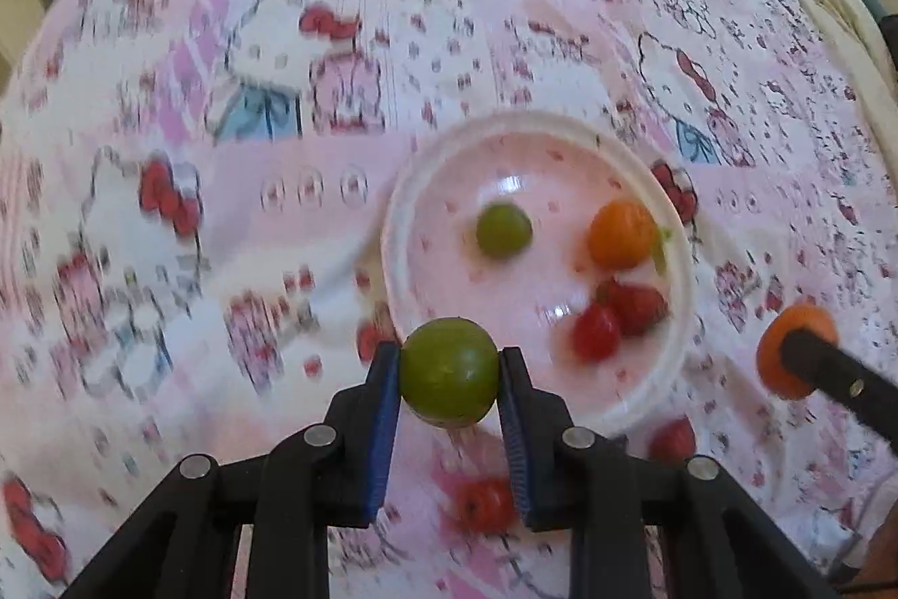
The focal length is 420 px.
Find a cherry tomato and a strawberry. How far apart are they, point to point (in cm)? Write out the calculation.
Cherry tomato: pixel (597, 332), depth ≈ 21.4 cm
Strawberry: pixel (638, 308), depth ≈ 21.9 cm
Offset in the image plane ≈ 3.0 cm
Depth offset = 21.9 - 21.4 = 0.5 cm
Straight-line distance = √(offset in the image plane² + depth offset²) = √(3.0² + 0.5²) = 3.0 cm
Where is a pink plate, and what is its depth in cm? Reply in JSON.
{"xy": [555, 166], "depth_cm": 26.3}
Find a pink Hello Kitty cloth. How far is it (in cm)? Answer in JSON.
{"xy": [204, 127], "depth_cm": 19.9}
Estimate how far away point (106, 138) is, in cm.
16.9
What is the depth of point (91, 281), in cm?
16.2
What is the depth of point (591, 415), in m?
0.20
